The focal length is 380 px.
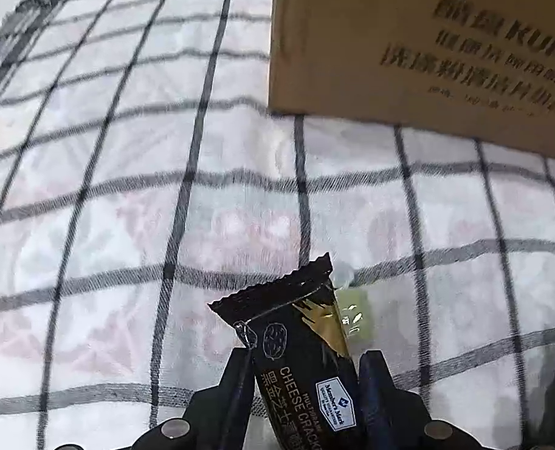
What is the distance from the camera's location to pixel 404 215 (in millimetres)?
182

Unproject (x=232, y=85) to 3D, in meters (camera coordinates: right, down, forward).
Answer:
(-0.029, -0.087, 0.220)

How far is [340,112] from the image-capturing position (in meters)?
0.202

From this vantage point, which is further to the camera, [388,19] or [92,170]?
[92,170]

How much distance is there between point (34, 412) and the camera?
5.08 inches

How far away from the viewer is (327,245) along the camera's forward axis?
0.173 meters

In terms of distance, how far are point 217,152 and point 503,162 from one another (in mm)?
175

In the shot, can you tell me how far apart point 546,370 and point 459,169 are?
12.4 cm

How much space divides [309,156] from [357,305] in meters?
0.085

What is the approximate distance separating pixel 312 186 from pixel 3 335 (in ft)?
0.577

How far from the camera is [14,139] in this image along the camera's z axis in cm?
20.0

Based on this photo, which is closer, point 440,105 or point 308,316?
point 308,316

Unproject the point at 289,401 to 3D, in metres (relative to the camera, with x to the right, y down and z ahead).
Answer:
(0.003, 0.055, 0.108)

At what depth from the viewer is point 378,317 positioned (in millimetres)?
158

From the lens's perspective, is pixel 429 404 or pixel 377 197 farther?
pixel 377 197

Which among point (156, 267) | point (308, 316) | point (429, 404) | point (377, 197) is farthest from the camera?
point (377, 197)

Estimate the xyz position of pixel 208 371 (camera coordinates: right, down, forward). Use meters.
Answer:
(-0.029, 0.060, 0.143)

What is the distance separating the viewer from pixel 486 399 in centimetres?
14.0

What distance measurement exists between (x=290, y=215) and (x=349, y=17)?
0.318ft

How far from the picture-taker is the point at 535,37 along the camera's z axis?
0.130 metres

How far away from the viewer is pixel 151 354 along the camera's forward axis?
145 millimetres

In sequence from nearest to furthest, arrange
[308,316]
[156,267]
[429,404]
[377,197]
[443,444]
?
[443,444] < [308,316] < [429,404] < [156,267] < [377,197]

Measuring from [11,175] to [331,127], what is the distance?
19.7 cm
